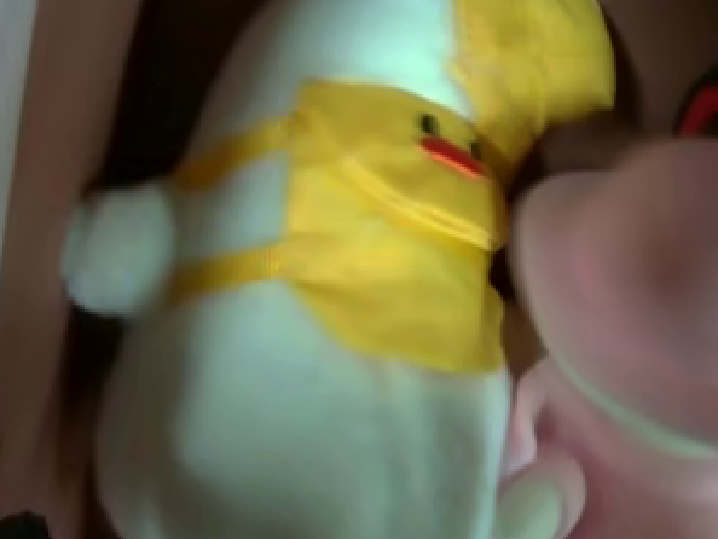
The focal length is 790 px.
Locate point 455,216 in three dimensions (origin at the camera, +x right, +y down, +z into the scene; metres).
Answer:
(0.015, -0.008, 0.122)

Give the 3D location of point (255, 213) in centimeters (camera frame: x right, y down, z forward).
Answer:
(-1.6, -0.9, 12.4)

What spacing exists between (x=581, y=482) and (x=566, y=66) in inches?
2.88

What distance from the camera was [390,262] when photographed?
0.121 m

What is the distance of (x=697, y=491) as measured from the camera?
0.126 m

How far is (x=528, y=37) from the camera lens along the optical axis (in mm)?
133

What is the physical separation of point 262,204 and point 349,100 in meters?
0.021

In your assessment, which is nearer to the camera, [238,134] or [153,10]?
[238,134]

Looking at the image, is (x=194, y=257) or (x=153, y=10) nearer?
(x=194, y=257)

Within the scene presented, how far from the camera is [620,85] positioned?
0.559ft

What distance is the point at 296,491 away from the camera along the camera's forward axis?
12.1cm

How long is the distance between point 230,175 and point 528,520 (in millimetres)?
75

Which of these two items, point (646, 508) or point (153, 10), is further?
point (153, 10)

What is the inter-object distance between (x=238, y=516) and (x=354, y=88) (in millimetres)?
69

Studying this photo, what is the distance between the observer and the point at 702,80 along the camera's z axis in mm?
168

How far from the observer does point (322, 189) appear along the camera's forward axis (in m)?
0.122

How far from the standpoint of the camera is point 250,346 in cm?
12.3

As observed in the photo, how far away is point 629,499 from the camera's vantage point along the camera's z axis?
0.130 metres

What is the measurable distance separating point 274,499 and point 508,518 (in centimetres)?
3.9

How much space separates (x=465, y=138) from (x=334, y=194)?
0.077ft

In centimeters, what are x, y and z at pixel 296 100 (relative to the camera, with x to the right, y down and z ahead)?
(-1.0, -2.7, 12.5)
